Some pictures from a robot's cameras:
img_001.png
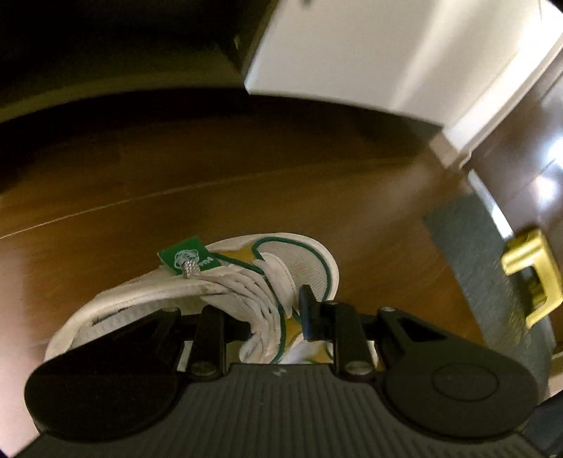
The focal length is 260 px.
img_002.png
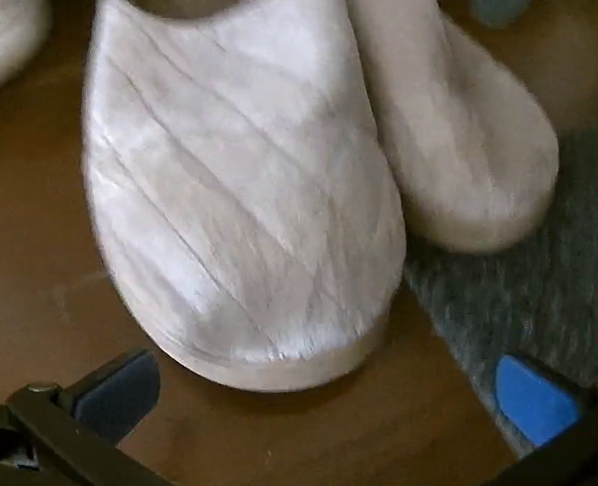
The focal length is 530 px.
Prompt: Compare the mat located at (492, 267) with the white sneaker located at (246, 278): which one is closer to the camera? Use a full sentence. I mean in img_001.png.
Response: From the camera's viewpoint, the closer of the mat located at (492, 267) and the white sneaker located at (246, 278) is the white sneaker.

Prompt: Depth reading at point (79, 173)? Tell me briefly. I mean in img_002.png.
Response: Point (79, 173) sits 0.236 metres from the camera.

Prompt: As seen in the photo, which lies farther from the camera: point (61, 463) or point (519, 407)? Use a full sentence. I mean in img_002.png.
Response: Checking point (61, 463) against point (519, 407), the farther from the camera turns out to be point (519, 407).

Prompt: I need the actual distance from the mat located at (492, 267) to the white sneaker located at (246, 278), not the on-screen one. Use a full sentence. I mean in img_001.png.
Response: The 3D distance between the mat located at (492, 267) and the white sneaker located at (246, 278) comes to 0.724 metres.

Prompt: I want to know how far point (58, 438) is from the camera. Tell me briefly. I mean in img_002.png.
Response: The depth of point (58, 438) is 0.078 metres.

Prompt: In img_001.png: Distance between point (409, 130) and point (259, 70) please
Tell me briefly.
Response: The distance separating point (409, 130) and point (259, 70) is roughly 0.614 metres.

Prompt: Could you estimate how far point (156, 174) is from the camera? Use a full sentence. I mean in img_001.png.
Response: The estimated depth of point (156, 174) from the camera is 0.302 metres.

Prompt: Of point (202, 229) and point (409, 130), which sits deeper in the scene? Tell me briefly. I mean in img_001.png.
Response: For point (202, 229) versus point (409, 130), the deeper object is point (409, 130).

